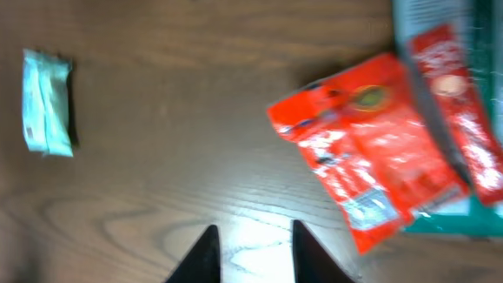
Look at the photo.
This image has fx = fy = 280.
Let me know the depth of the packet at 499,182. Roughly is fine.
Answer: about 228 millimeters
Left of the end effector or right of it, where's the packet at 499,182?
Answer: right
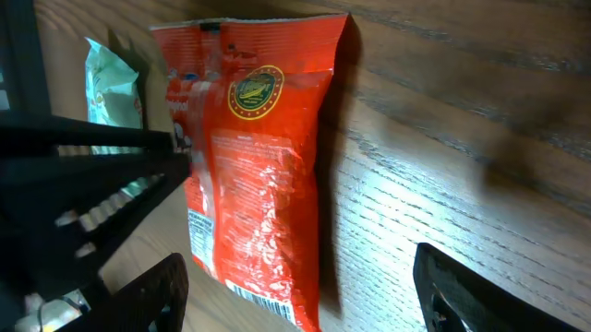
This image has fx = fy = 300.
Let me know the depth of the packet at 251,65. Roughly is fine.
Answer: about 143 millimeters
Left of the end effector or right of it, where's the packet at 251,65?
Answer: left
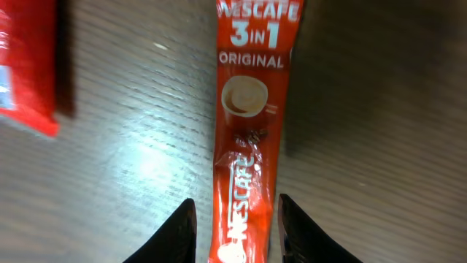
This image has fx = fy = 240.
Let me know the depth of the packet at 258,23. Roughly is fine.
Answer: about 84 millimeters
